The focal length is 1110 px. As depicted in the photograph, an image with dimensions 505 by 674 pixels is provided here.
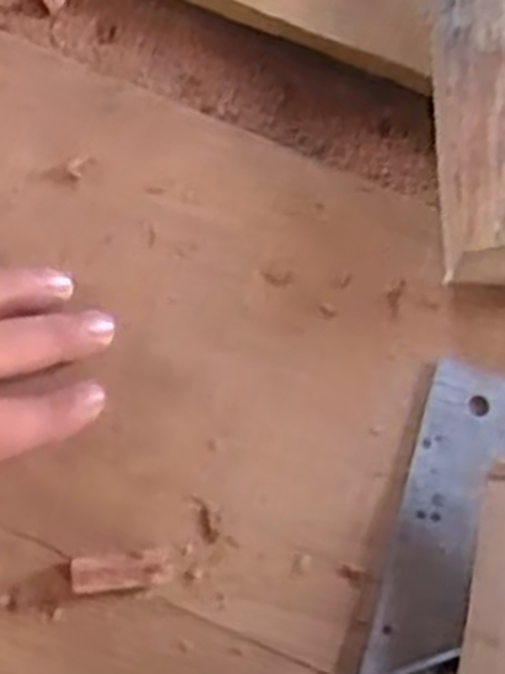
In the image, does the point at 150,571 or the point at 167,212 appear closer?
the point at 150,571

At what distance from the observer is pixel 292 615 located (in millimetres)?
388

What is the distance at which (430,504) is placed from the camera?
395 mm

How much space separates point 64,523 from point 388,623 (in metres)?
0.114

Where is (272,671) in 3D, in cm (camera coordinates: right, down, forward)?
(0.6, 10.9, 38.3)

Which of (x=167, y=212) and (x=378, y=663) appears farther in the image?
(x=167, y=212)

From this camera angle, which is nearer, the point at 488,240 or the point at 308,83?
the point at 488,240

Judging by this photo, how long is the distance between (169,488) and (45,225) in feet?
0.364

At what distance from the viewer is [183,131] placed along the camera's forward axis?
1.448ft

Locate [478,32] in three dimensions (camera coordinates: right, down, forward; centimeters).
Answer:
(8.7, -11.7, 41.8)

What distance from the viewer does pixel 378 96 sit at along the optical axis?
455mm

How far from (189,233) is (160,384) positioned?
0.060 m

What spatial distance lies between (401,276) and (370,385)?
0.144 ft

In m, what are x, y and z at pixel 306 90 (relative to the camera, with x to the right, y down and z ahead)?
(0.023, -0.102, 0.456)

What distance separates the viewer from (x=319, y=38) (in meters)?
0.452

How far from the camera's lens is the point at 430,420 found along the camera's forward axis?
16.01 inches

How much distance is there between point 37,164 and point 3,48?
57 millimetres

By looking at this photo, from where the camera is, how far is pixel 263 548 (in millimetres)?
393

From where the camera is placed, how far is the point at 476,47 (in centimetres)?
41.6

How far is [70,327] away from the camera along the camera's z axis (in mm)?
396

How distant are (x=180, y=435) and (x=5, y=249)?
9.8 cm
